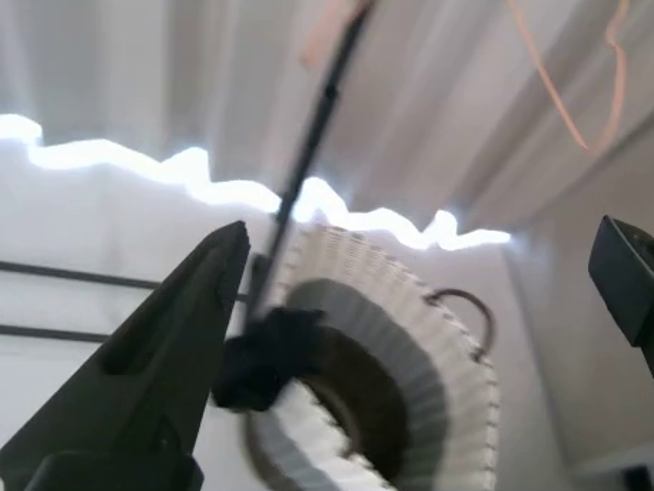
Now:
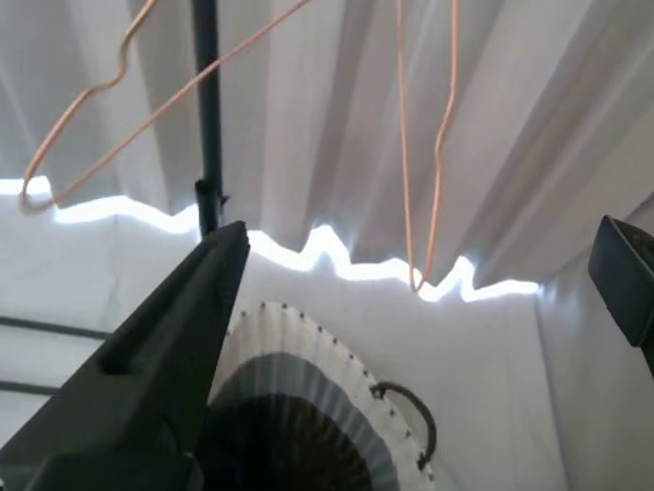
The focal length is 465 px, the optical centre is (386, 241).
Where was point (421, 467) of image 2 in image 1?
[477, 359]
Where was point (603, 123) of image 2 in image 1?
[585, 84]
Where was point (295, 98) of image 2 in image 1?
[322, 42]
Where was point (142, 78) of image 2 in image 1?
[164, 10]
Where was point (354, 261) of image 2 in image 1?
[350, 210]
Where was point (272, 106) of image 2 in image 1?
[296, 50]
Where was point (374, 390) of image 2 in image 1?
[427, 298]
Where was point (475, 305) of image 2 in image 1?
[456, 254]
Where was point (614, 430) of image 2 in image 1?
[584, 348]
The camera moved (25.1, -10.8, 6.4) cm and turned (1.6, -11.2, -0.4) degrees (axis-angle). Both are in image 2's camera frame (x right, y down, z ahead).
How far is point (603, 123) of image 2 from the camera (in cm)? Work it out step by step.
In image 1: (585, 84)
Lens distortion: small
Without the rotation = (585, 84) rotated by (-1.6, 11.2, 0.4) degrees = (703, 83)
Disparity in x = 703 − 603 = 100 px
Pixels from centre = 703 − 386 = 317 px
Depth = (focal length × move right − pixels from centre × move ahead) / disparity = (465 × 25.1 − 317 × 6.4) / 100 = (11671.5 − 2028.8) / 100 = 9642.7 / 100 = 96.4 cm
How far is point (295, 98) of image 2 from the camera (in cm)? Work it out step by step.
In image 1: (322, 42)
Lens distortion: small
Without the rotation = (322, 42) rotated by (-1.6, 11.2, 0.4) degrees = (415, 58)
Disparity in x = 415 − 295 = 120 px
Pixels from centre = 415 − 386 = 29 px
Depth = (focal length × move right − pixels from centre × move ahead) / disparity = (465 × 25.1 − 29 × 6.4) / 120 = (11671.5 − 185.6) / 120 = 11485.9 / 120 = 95.7 cm
